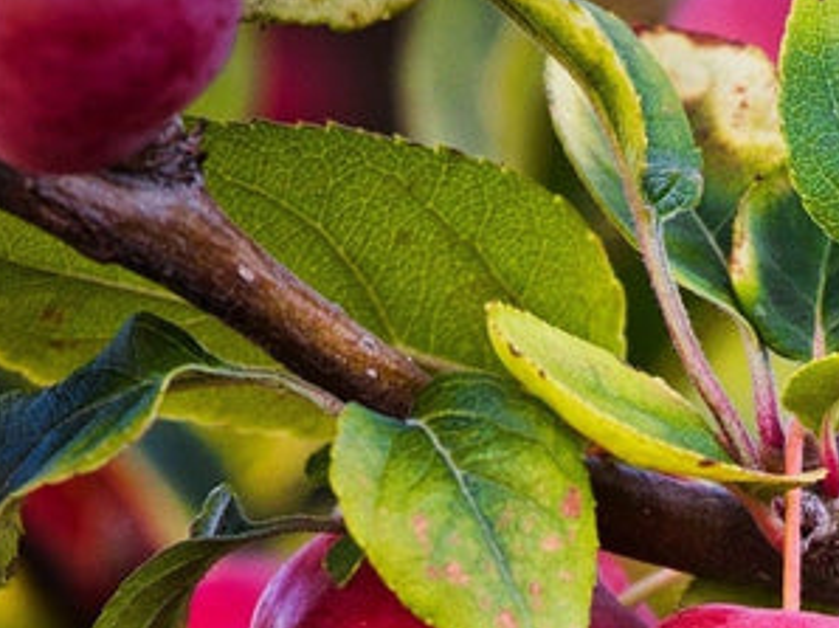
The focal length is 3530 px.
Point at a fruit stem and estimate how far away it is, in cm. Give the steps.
Pixel: (792, 528)
Opposite edges: (789, 612), (795, 426)
Apparent span = √((795 − 789)² + (612 − 426)²) = 186 px
True span ≈ 1.8 cm
Depth = focal length × true span ÷ apparent span = 3530 × 1.8 ÷ 186 = 34.2 cm
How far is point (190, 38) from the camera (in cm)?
31.1
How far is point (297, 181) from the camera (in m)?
0.368
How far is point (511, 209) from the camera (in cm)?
37.2
